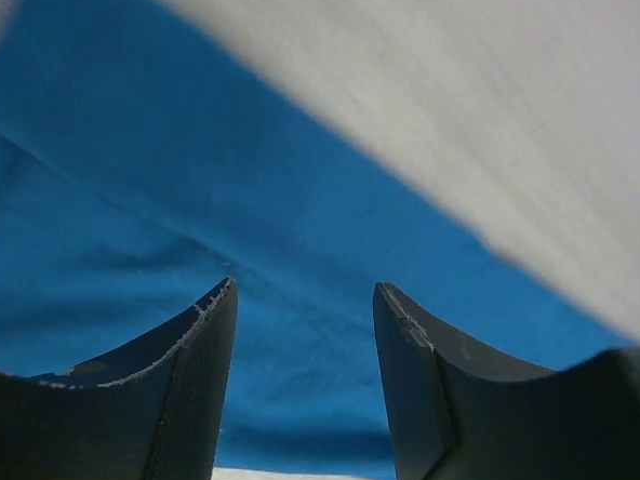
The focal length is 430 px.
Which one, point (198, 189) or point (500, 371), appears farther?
point (198, 189)

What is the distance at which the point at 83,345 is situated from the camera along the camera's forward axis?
19.5 centimetres

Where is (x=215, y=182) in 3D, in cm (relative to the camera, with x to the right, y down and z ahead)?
(-4.9, -2.7, 19.8)

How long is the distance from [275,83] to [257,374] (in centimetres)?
15.7

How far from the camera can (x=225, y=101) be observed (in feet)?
0.62

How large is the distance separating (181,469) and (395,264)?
19.6 centimetres

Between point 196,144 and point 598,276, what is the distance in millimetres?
348

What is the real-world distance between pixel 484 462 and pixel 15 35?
0.19 meters

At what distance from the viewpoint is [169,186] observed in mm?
189

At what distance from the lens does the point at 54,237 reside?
17.9 cm

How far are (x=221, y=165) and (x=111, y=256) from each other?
0.06 meters

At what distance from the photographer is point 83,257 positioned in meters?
0.18

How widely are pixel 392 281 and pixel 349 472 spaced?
147 mm

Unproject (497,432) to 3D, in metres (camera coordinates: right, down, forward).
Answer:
(0.023, 0.025, 0.055)

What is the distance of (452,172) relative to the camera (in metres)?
0.26

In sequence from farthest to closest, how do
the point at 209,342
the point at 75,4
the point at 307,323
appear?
the point at 307,323 → the point at 75,4 → the point at 209,342

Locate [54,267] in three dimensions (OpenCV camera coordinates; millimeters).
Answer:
(-115, 12, 182)

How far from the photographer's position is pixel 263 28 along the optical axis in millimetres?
184

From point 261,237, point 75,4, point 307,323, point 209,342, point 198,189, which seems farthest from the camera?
point 307,323

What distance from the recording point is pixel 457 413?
6.7cm

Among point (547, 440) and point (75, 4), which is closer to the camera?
point (547, 440)

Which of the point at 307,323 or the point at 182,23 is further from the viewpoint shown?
the point at 307,323

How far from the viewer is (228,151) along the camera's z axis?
0.20 metres
